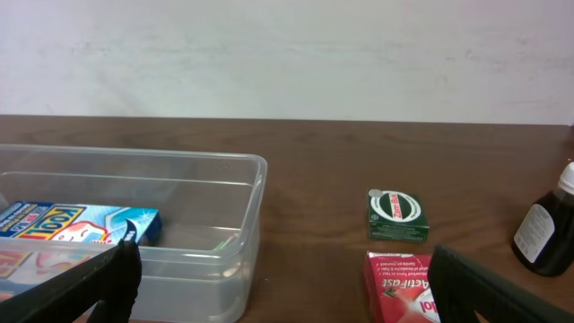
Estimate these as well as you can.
Input: Camera-frame coordinates of the green pack (x right, y down, z forward), in meters?
Output: (0.124, 0.064, 0.316)
Input: Where does the bottle lie, in meters, relative to the point between the gripper's closed fingertips? Use camera axes x right, y down, z forward.
Output: (0.244, 0.043, 0.177)
